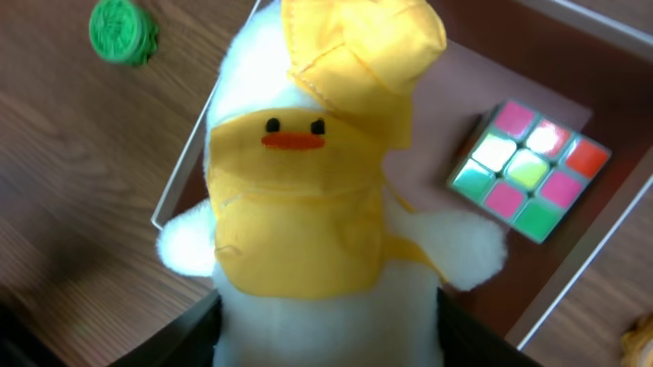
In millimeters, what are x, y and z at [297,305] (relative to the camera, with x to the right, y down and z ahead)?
(-6, 28, 76)

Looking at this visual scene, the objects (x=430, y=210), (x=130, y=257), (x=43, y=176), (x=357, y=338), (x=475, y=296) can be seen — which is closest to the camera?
(x=357, y=338)

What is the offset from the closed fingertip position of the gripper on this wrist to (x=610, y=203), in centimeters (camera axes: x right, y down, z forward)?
(12.5, -2.6, 4.8)

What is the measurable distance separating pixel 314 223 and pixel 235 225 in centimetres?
2.0

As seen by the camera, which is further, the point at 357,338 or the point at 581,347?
the point at 581,347

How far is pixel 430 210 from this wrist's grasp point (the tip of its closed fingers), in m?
0.168

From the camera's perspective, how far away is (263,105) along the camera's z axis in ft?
0.281

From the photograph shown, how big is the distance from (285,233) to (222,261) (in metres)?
0.017

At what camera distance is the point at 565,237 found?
160 millimetres

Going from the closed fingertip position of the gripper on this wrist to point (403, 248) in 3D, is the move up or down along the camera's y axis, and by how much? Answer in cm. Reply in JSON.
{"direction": "up", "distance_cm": 1.8}

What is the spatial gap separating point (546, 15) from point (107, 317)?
415 millimetres

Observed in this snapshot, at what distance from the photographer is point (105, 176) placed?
31.4 centimetres

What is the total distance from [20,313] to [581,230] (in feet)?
1.646

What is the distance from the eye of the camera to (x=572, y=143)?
0.165m

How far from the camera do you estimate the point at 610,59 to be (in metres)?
0.150

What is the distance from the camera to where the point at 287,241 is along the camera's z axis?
0.078 meters

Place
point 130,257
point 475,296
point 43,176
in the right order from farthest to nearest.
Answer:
point 43,176
point 130,257
point 475,296

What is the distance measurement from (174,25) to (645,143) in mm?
327

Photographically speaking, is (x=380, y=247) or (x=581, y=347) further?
(x=581, y=347)

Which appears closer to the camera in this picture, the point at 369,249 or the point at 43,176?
the point at 369,249

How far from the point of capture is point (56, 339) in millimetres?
342

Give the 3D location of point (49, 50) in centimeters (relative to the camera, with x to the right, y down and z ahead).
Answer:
(-26.9, -12.9, 32.2)

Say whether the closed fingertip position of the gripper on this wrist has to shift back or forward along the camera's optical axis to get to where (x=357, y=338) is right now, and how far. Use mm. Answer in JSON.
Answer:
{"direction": "back", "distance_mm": 20}

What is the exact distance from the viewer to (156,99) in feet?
0.965

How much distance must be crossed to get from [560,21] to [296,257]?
157 mm

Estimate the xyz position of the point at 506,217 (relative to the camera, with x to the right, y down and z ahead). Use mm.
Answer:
(97, 19, 175)

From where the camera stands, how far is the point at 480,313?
0.196 metres
